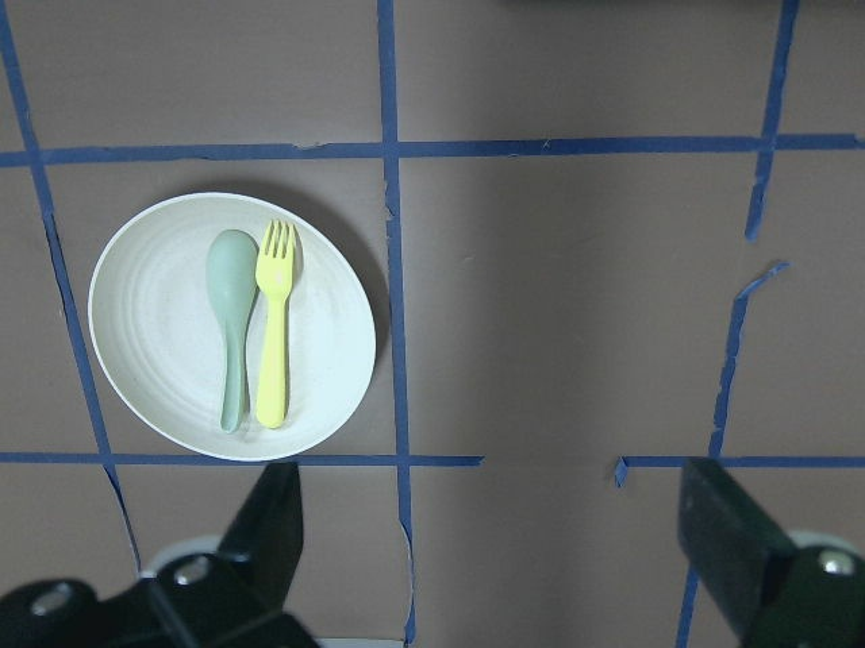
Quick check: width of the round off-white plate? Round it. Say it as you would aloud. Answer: Twenty centimetres
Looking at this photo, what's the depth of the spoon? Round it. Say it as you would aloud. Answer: Forty-three centimetres
